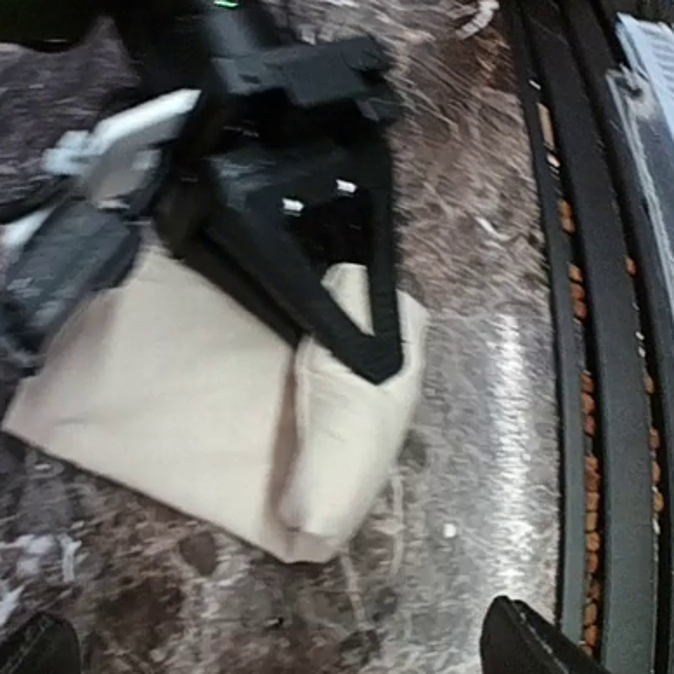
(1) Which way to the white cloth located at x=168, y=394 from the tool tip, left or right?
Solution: left
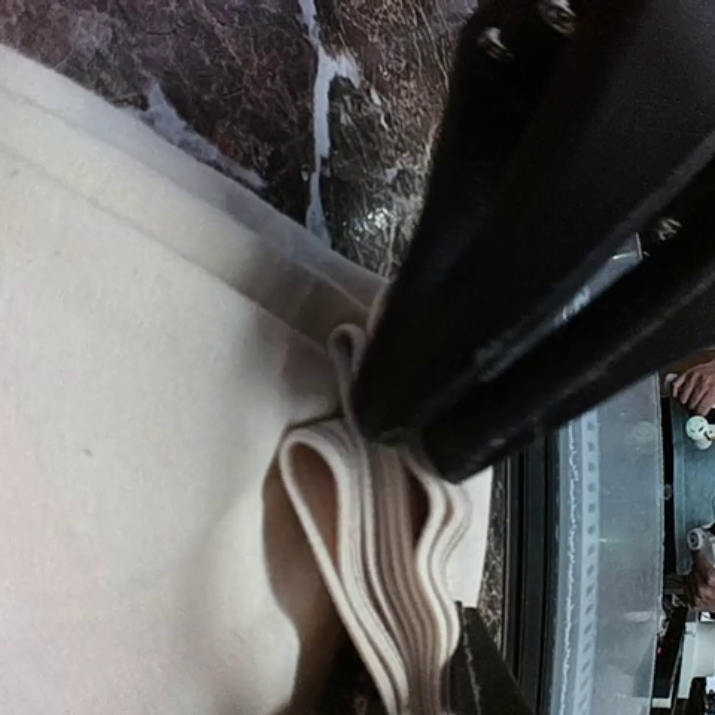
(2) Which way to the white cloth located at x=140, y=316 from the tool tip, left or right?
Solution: left
